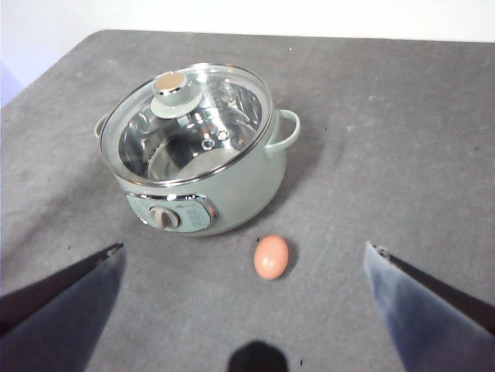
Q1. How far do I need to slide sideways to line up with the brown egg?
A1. 1.0 inches right.

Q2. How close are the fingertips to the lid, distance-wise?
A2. Approx. 17.2 inches.

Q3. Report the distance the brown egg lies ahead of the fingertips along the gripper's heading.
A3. Approx. 10.2 inches.

